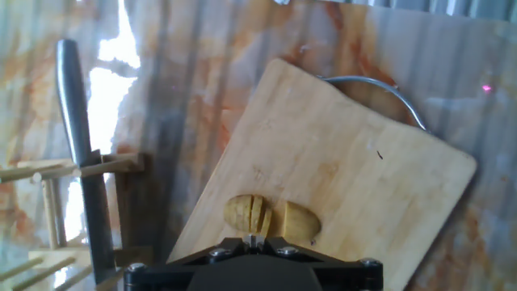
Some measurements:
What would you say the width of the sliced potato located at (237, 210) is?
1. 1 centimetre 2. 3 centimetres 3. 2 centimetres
2.

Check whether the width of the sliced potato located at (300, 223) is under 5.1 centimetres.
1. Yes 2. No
1.

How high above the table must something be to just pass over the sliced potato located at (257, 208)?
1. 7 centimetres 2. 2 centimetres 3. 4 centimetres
3.

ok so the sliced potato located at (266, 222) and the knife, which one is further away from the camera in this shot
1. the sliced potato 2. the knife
1.

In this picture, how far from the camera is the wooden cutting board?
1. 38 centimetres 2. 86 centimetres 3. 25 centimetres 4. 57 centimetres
1.

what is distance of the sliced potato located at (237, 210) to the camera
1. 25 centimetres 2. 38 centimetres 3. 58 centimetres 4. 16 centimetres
2.

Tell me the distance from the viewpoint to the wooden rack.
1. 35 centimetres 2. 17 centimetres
1.

